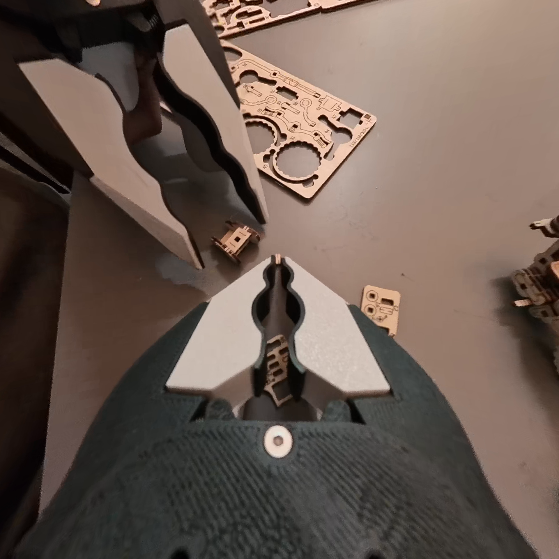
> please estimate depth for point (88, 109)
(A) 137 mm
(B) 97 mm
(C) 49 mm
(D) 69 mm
(B) 97 mm
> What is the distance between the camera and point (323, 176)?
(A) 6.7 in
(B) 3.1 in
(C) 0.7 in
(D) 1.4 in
(A) 6.7 in
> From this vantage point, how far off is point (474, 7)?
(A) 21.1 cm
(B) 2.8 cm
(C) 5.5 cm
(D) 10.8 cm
(A) 21.1 cm
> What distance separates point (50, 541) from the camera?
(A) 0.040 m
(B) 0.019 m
(A) 0.040 m
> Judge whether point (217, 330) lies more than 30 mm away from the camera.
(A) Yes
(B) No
(A) Yes
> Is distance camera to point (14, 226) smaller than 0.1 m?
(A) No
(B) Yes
(A) No
